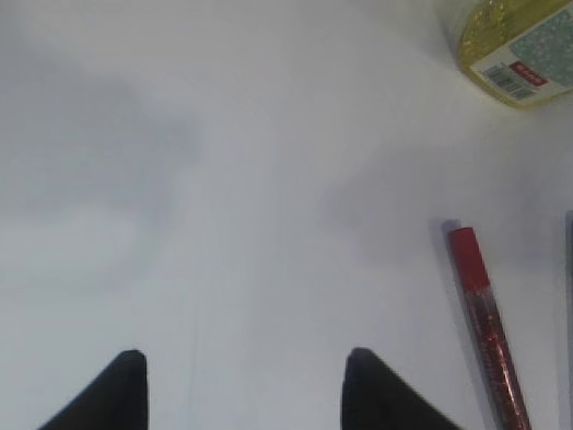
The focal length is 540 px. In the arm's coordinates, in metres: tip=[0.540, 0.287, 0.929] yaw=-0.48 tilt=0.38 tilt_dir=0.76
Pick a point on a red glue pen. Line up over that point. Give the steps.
Red glue pen: at (489, 335)
Where the gripper would land: (202, 301)
Gap right in the picture ≈ 0.151 m
Gap up in the picture ≈ -0.016 m
Picture right, in the arm's axes = (cos(yaw), sin(yaw)) = (cos(-0.48), sin(-0.48)) = (0.887, -0.462)
Picture up, in the arm's axes = (-sin(yaw), cos(yaw)) = (0.462, 0.887)
Move = gap right × picture right + gap up × picture up = 0.151 × (0.887, -0.462) + (-0.016) × (0.462, 0.887) = (0.127, -0.084) m
New position = tip + move = (0.540, 0.287) + (0.127, -0.084) = (0.667, 0.203) m
Length of the move = √(0.127² + (-0.084)²) = 0.152 m
Lined up to begin with (within 0.02 m)? 0.152 ≥ 0.02, so no
